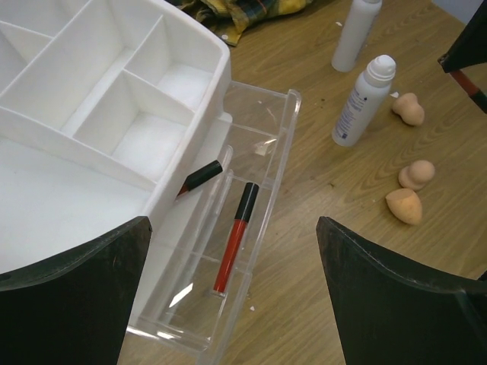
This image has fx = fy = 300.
Comparing the white bottle at 373,85 and the black cap at 244,212, the more distant object is the white bottle.
